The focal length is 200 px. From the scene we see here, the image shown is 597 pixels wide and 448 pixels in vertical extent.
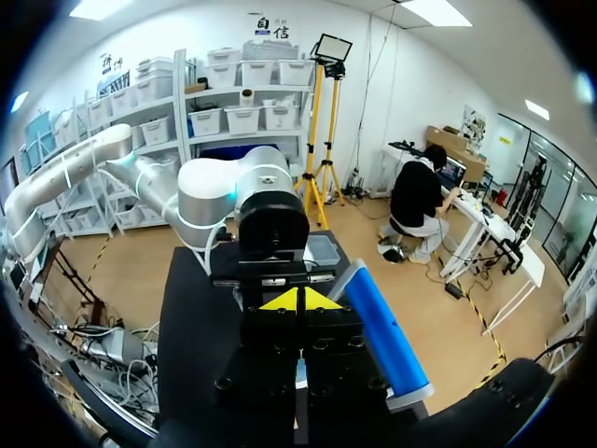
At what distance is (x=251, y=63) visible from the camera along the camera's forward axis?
47.79 inches

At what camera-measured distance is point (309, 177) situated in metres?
1.82

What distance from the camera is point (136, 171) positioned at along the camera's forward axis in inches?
13.54

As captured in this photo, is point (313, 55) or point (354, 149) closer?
point (313, 55)

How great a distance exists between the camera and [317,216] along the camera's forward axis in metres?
2.25

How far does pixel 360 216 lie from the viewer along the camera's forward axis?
234.9cm

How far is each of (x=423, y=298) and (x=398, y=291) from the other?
0.26 metres

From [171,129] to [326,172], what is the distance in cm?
168.1

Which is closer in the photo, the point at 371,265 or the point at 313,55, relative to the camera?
the point at 313,55

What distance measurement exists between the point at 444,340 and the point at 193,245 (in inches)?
69.16

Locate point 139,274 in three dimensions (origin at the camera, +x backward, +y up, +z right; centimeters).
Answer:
(-133.1, -53.9, -154.5)

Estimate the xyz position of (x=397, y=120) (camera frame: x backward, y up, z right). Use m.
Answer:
(-2.343, 1.394, 1.370)

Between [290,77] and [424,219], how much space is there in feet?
5.48

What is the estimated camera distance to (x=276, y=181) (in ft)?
0.91

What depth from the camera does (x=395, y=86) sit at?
202.0 centimetres

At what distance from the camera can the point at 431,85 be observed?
2048 mm

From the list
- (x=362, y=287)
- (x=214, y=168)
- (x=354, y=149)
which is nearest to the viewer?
(x=214, y=168)

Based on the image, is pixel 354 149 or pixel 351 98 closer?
pixel 351 98

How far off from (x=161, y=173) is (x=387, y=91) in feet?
8.97

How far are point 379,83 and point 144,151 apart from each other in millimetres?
2785

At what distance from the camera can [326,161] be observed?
2002mm

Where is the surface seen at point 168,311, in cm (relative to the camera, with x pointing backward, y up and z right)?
(-47.7, -30.3, -43.5)

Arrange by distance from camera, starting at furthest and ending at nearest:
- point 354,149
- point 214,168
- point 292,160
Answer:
point 354,149 → point 292,160 → point 214,168
